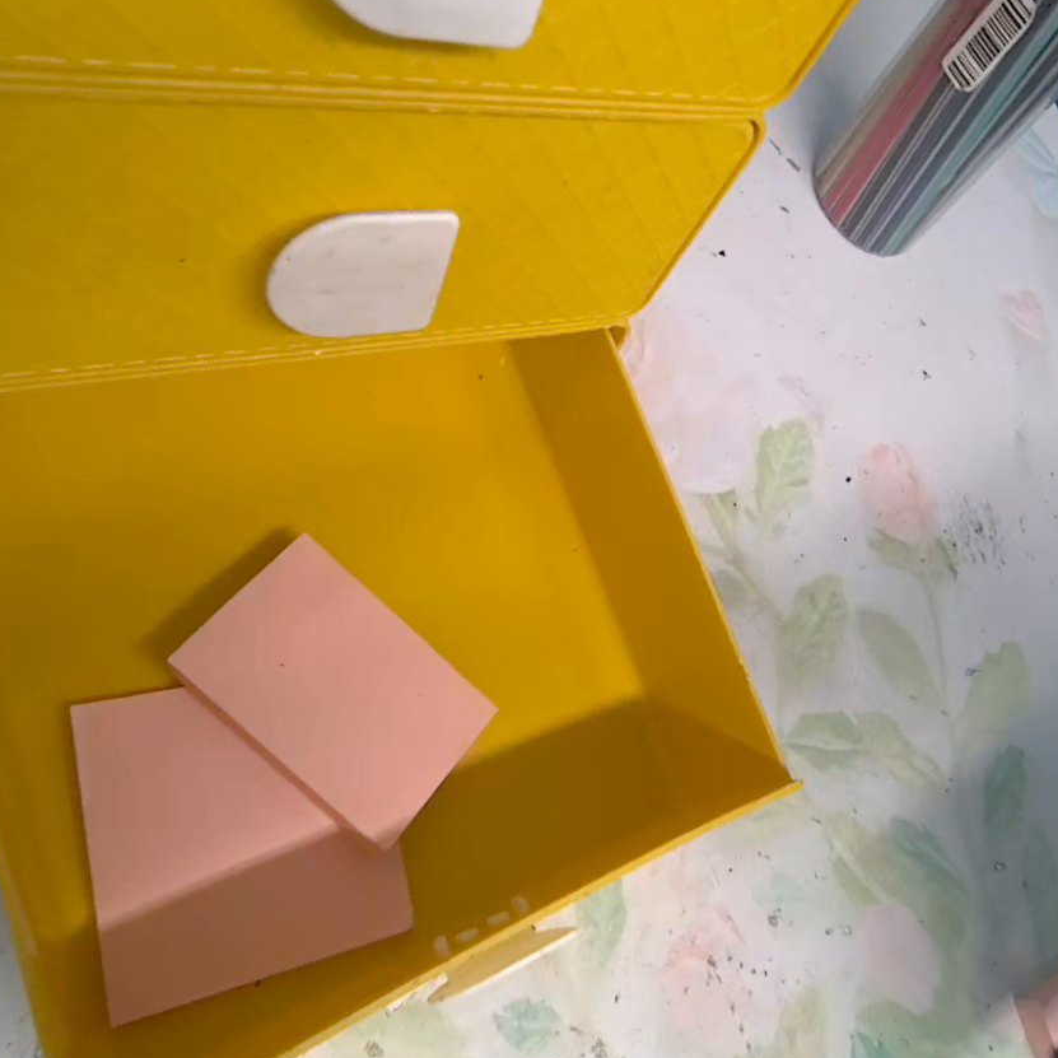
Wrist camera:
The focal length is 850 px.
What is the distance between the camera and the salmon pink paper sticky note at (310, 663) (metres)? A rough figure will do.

Depth: 0.25m.

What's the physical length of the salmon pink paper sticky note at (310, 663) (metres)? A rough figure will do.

It measures roughly 0.08m.

